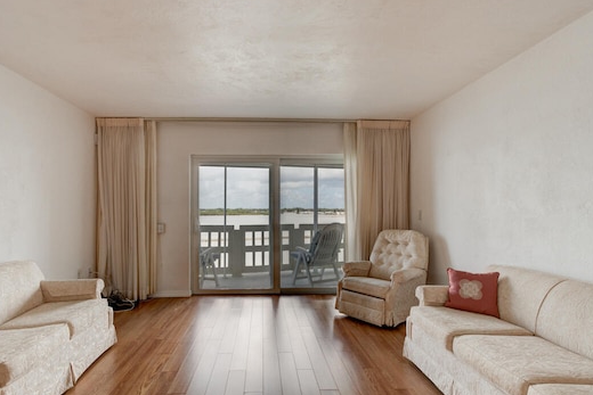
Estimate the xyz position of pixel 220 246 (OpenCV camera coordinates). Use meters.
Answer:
(-1.11, 0.71, 5.07)

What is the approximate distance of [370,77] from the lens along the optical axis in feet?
11.2

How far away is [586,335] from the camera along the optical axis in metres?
2.08

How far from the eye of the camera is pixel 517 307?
8.71ft

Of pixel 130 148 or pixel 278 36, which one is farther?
pixel 130 148

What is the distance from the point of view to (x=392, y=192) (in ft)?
16.5

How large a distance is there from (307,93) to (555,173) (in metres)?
2.35

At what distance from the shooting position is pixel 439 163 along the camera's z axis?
14.0 ft

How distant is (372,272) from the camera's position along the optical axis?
450 centimetres

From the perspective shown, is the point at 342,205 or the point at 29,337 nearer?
the point at 29,337

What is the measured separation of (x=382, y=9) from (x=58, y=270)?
13.5 ft

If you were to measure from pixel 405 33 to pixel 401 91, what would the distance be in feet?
4.46

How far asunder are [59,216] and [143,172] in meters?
1.19

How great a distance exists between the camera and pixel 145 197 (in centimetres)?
474

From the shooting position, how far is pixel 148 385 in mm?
2473

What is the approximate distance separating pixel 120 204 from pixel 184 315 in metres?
1.80

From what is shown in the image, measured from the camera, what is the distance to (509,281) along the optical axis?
2.81 m

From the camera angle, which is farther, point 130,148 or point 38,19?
point 130,148

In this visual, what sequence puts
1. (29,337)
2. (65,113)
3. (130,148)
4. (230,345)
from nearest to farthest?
(29,337), (230,345), (65,113), (130,148)

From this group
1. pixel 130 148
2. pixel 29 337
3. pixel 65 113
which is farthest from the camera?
pixel 130 148

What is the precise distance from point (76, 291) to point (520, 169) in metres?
3.94

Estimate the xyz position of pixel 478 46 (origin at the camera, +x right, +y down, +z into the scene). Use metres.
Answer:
(1.40, -1.17, 2.78)

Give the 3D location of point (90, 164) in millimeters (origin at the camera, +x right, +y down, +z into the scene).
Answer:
(-2773, -445, 4575)
